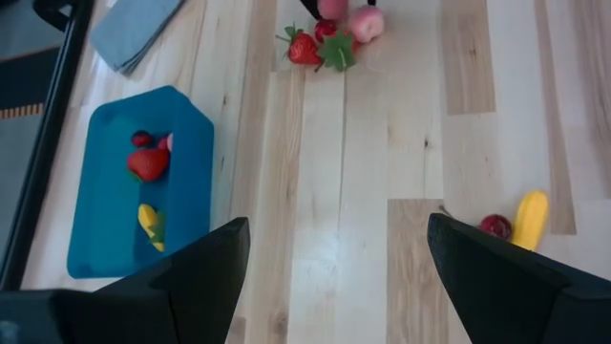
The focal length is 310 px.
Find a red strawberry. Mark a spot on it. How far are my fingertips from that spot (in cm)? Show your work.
Where the fingertips would meet: pixel (337, 229), depth ~ 11.0 cm
Red strawberry: pixel (147, 161), depth ~ 35.3 cm
Ahead = object depth - fingertip depth = 35.3 - 11.0 = 24.3 cm
Right of the fingertips ~ -19.5 cm
Down from the fingertips ~ -3.5 cm
Distance = sqrt(ahead**2 + right**2 + down**2) = sqrt(24.3**2 + (-19.5)**2 + (-3.5)**2) = 31.4 cm
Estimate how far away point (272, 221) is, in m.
0.31
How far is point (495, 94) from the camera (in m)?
0.26
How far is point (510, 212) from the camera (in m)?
0.24
